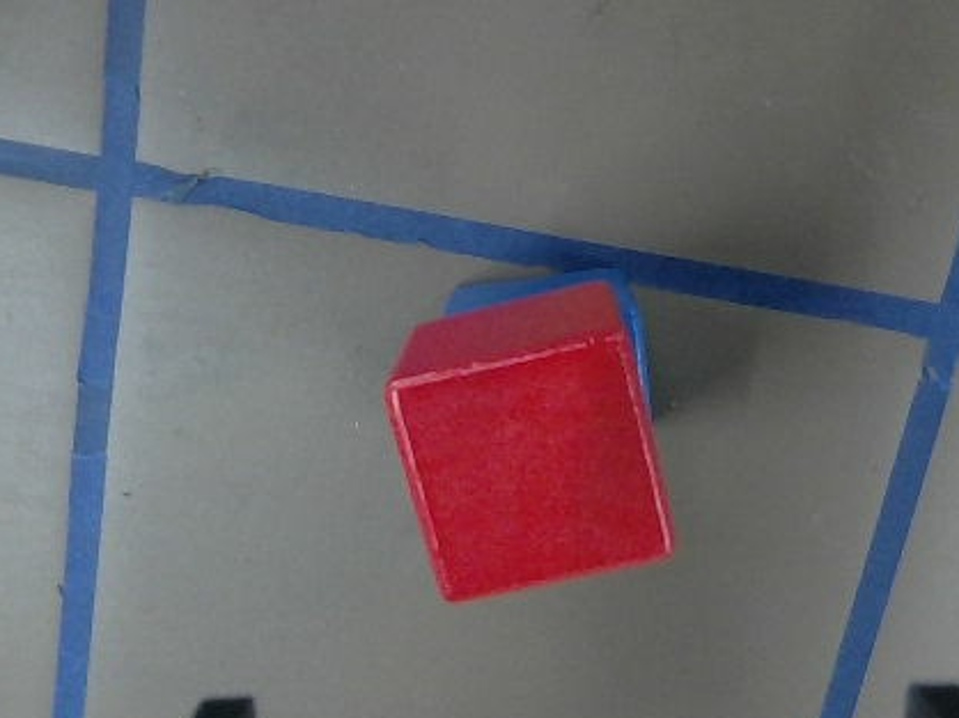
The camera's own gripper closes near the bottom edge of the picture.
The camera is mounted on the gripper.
How far must you still advance to be level with the red block (inches)? Leave out the unit.
=> 2.1
Gripper pointing at the red block with under 2 inches of offset from its axis? True or false?
=> True
